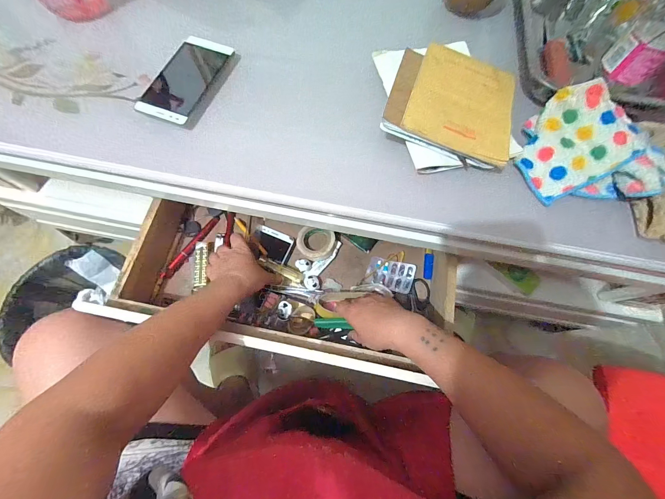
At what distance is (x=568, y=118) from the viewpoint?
1.086 ft

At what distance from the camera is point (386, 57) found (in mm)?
386

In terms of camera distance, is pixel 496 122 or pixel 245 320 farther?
pixel 245 320

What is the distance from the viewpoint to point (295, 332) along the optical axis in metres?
0.454

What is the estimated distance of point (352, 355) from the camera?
39.3cm

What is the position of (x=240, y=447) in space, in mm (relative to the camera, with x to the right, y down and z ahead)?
(-118, 253, 366)

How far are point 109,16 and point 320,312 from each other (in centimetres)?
55.8

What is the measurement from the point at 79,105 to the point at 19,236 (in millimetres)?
730

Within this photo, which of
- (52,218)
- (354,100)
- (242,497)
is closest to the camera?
(242,497)

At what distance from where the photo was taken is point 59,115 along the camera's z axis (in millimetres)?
363

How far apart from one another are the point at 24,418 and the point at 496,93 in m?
0.551

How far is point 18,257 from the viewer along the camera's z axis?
2.667 feet

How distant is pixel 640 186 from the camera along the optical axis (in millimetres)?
318

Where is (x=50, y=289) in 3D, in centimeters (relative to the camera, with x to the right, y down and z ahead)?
(-57.7, 8.3, 58.8)

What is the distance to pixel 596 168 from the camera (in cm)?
32.6

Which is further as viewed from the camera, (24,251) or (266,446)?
(24,251)

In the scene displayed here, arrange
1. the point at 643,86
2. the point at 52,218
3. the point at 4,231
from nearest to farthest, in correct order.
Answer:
1. the point at 643,86
2. the point at 52,218
3. the point at 4,231

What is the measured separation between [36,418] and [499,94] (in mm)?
549

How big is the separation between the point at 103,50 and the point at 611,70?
0.731 m

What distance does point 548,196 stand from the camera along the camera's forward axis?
33.3 centimetres

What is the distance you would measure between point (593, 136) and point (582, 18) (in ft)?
0.845

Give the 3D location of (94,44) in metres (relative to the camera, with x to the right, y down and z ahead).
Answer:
(-0.358, -0.308, 0.432)

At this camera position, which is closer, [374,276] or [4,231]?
[374,276]
